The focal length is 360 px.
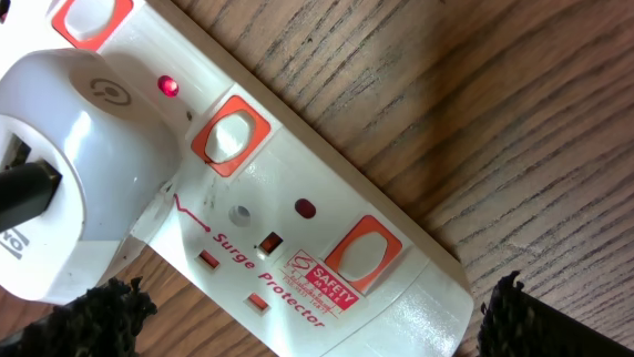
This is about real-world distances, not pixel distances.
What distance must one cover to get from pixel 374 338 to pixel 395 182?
0.05 m

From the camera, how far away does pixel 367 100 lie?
0.12 meters

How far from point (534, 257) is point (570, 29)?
0.245 feet

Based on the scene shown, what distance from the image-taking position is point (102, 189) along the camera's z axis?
0.264ft

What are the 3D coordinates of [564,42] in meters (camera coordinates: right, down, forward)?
(0.072, -0.039, 0.102)

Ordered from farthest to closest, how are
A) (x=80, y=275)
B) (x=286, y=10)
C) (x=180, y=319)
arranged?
(x=180, y=319)
(x=286, y=10)
(x=80, y=275)

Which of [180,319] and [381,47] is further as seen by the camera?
[180,319]

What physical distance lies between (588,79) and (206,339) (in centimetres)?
18.4

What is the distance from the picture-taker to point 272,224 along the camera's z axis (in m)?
0.11

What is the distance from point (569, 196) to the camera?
11.7 centimetres

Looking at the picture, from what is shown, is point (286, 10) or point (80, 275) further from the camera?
point (286, 10)

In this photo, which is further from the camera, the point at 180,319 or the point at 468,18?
the point at 180,319

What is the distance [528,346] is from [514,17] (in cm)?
8.8

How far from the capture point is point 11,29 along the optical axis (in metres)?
0.11

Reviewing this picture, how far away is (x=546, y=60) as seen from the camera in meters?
0.10

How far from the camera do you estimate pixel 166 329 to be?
6.98 inches

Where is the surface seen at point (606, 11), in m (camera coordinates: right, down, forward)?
(0.080, -0.046, 0.098)

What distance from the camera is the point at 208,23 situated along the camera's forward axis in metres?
0.12

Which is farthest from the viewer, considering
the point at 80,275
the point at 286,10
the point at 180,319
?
the point at 180,319

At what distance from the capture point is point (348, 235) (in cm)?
11.2

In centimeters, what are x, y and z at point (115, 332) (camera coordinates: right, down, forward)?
(-4.7, 3.6, 8.4)
